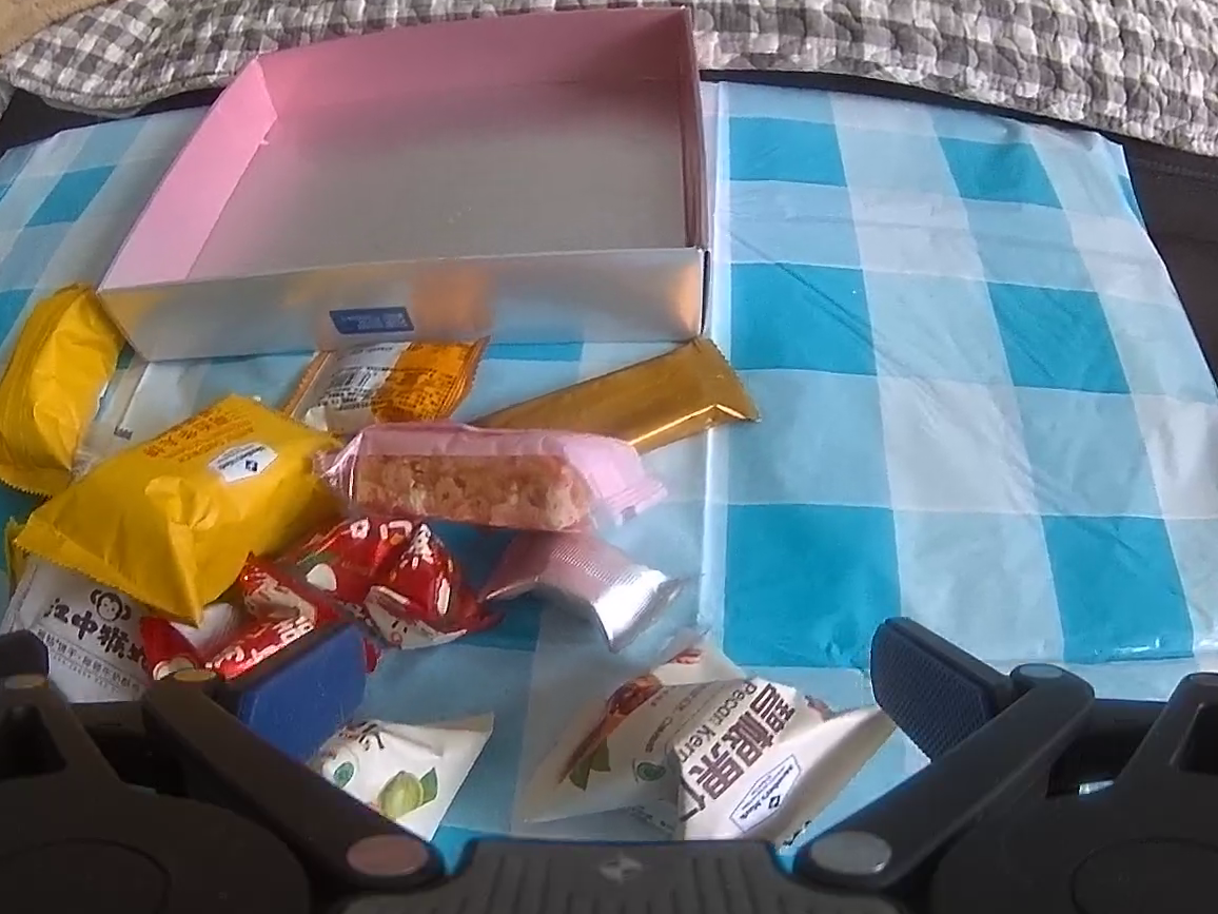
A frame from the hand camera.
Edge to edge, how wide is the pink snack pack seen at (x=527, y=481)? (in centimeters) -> roughly 2.7 centimeters
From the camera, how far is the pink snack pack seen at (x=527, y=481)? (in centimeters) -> Estimated at 21.6 centimeters.
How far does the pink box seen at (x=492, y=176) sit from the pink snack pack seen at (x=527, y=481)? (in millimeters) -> Roughly 200 millimeters in a straight line.
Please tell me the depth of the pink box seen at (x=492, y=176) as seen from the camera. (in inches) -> Approximately 14.1 inches.
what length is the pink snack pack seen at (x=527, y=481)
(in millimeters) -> I'd guess 105 millimeters.
